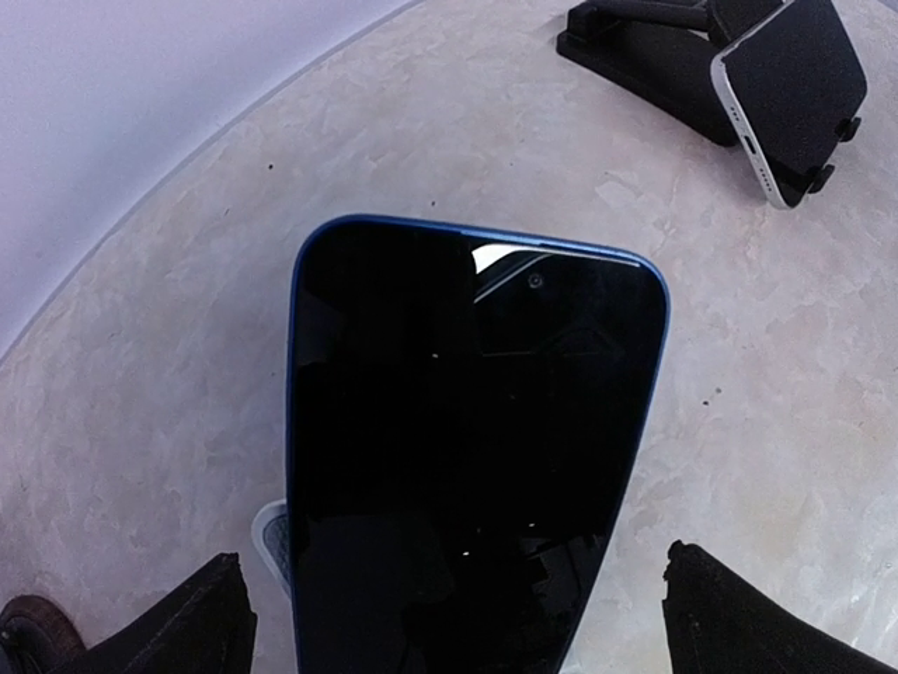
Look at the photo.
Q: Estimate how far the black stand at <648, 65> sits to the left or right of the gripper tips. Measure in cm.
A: Estimate: 10.4 cm to the right.
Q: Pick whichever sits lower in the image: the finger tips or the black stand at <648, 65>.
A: In the image, the finger tips appear lower than the black stand at <648, 65>.
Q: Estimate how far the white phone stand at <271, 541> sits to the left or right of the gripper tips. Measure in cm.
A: Estimate: 4.4 cm to the left.
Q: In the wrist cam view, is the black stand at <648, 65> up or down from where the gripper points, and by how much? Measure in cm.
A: 11.9 cm up in the wrist view.
